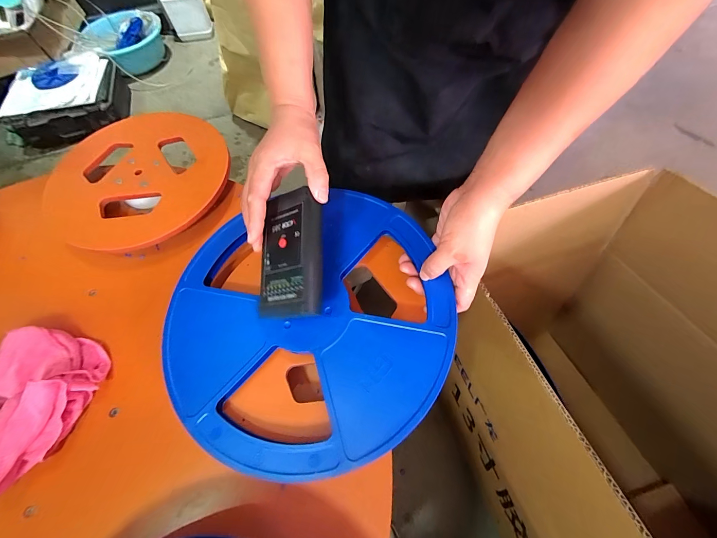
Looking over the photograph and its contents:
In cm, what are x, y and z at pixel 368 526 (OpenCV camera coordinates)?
(1.0, 25.9, 31.2)

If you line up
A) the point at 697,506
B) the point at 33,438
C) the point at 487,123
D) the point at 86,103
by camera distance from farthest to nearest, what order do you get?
the point at 86,103 > the point at 697,506 > the point at 487,123 > the point at 33,438

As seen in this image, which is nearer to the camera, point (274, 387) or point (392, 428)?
point (392, 428)

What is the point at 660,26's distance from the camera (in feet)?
0.741

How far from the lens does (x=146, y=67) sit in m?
1.333

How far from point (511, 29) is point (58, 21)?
5.503 ft

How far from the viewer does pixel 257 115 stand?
1.241 m

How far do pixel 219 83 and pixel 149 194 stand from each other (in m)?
1.217

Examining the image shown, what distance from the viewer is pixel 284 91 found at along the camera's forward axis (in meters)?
0.329

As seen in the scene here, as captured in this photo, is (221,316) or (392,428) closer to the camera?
(392,428)

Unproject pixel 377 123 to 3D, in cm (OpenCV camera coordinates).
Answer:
(3.1, -23.3, 49.5)

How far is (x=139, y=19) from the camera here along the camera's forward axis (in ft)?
4.188

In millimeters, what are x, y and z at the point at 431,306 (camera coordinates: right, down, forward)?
(79, 41, 337)

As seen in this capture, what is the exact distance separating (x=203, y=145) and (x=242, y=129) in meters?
0.847

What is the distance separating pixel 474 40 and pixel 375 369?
1.331ft

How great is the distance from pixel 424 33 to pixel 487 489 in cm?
74.9

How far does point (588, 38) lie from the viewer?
0.243 metres

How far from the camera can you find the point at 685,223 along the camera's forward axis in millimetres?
560

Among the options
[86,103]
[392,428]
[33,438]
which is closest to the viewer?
[392,428]

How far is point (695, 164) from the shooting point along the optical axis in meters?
1.144

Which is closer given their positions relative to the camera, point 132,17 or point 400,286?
point 400,286

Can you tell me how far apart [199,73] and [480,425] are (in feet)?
5.608

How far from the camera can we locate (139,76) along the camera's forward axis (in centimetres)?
130.5
